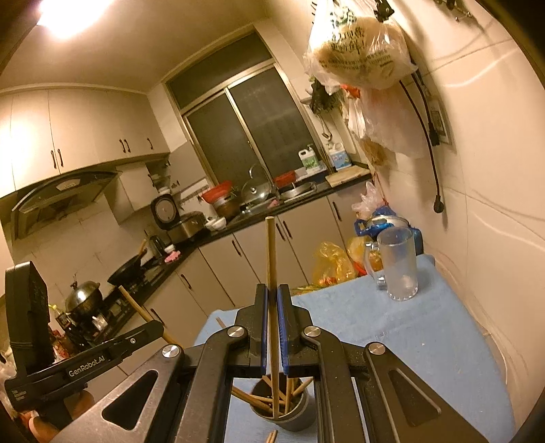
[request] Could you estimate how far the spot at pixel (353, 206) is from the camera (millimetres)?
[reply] Maybe 1165 mm.
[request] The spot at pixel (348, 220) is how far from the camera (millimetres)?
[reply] 1343 mm, roughly.
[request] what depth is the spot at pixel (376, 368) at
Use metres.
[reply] I'd estimate 0.057 m.
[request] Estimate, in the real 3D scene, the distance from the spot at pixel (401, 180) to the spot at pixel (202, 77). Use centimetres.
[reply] Roughly 206.9 cm in a straight line.
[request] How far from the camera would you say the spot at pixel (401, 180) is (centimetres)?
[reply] It's roughly 73.3 cm from the lens.
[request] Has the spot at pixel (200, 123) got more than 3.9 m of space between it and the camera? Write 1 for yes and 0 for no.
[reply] 0
